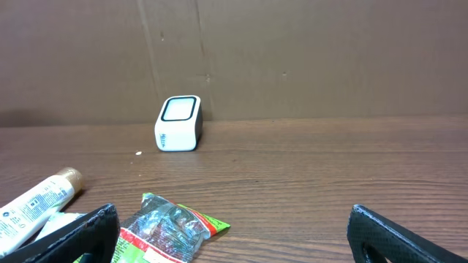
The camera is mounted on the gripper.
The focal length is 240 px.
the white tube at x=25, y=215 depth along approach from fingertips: 17.4cm
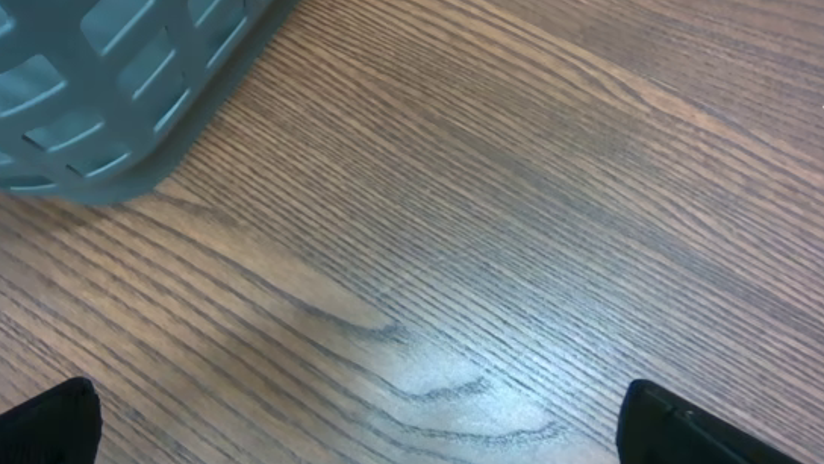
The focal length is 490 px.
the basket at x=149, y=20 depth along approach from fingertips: 6.9cm
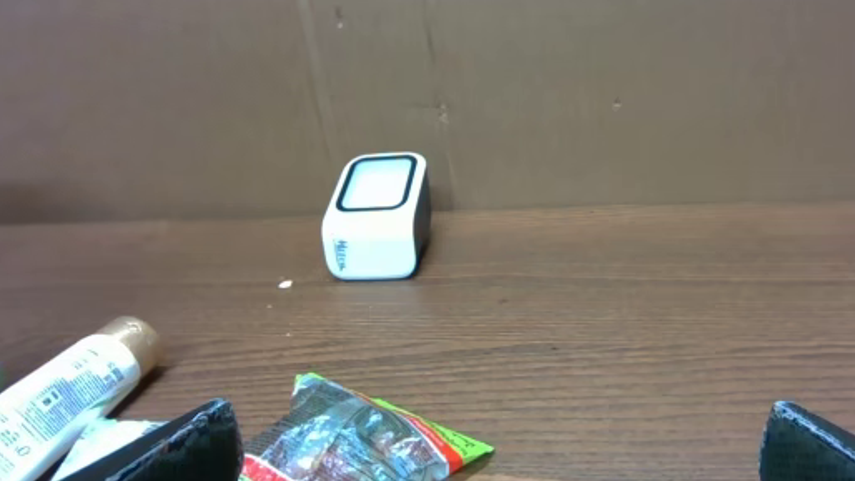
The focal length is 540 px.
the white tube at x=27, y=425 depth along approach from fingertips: 17.5cm
